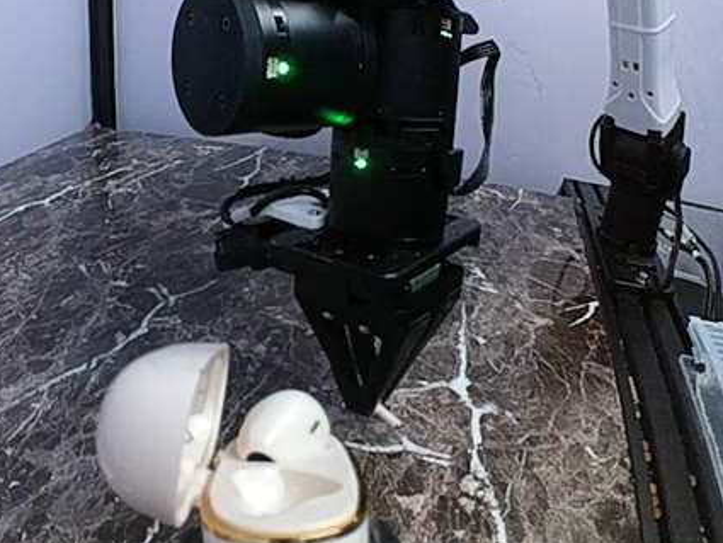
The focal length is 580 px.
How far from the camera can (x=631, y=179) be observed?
0.515m

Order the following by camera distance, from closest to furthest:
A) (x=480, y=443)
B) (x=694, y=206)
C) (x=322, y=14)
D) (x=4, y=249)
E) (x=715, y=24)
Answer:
1. (x=322, y=14)
2. (x=480, y=443)
3. (x=4, y=249)
4. (x=715, y=24)
5. (x=694, y=206)

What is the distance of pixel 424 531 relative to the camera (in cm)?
26.4

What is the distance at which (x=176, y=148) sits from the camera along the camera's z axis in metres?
0.743

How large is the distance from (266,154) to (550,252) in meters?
0.386

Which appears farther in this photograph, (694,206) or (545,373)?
(694,206)

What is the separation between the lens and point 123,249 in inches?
18.96

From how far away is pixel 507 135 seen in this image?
76.6 centimetres

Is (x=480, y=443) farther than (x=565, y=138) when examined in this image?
No

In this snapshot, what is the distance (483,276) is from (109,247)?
330 millimetres

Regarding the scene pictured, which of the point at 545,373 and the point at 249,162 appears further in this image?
the point at 249,162

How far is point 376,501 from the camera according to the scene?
279 mm

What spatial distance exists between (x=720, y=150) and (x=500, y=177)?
1.077ft

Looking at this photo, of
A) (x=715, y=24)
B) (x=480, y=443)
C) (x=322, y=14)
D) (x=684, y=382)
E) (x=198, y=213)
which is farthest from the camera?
(x=715, y=24)

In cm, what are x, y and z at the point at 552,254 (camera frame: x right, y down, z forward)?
(18.7, -1.5, 55.4)

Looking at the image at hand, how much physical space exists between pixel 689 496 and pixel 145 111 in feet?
2.921

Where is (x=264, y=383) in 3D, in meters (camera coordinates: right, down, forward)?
(-0.059, 0.069, 0.351)

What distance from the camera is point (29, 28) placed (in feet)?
2.191

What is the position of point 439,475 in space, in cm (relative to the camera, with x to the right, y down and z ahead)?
(4.4, 10.9, 29.9)

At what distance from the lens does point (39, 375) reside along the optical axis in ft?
1.059

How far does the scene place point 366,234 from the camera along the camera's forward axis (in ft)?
0.845

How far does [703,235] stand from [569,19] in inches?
12.56

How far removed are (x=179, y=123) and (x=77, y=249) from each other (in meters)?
0.460
